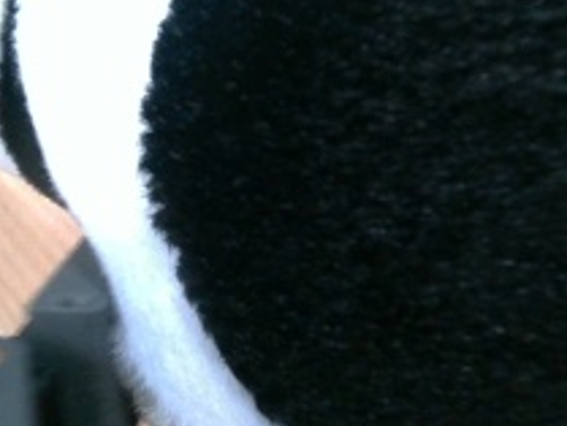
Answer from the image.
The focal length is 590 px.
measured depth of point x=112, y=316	7.4 cm.
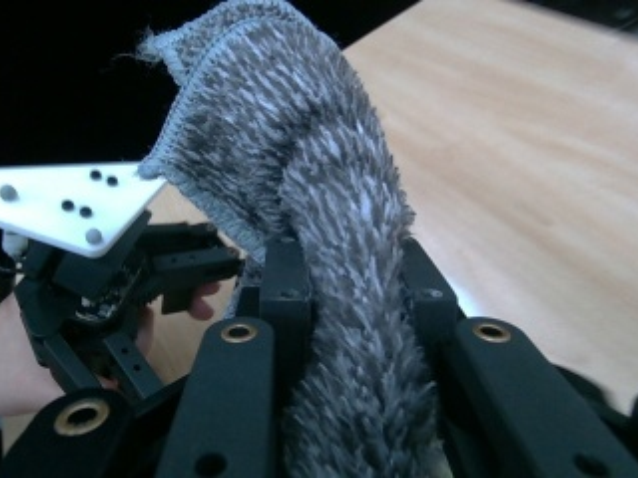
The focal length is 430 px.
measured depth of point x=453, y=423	7.1 cm.
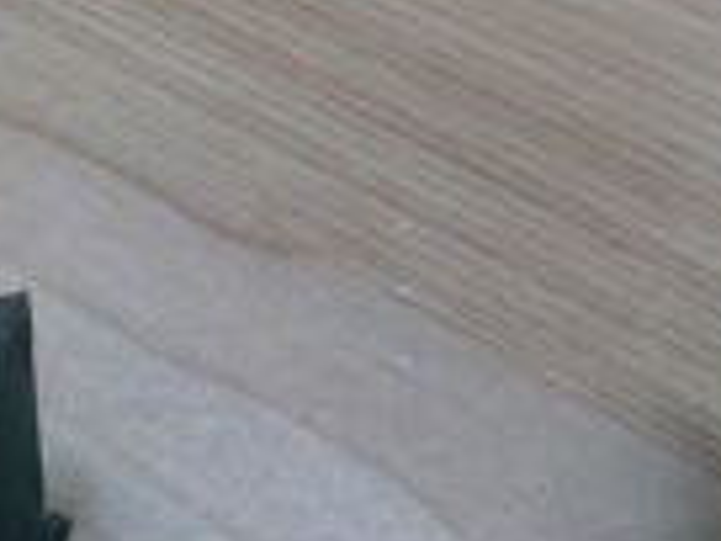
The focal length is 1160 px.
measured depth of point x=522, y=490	10.7 cm.
